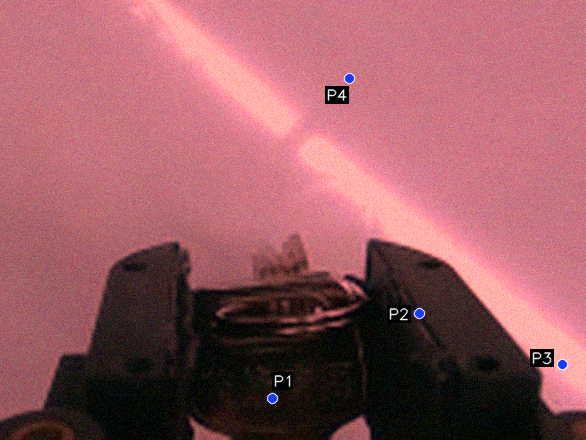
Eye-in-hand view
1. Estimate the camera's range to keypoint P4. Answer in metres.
0.175
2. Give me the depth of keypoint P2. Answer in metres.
0.089
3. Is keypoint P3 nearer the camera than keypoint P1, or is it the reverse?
keypoint P1
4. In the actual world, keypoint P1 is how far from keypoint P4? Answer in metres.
0.095
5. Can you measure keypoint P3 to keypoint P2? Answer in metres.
0.094
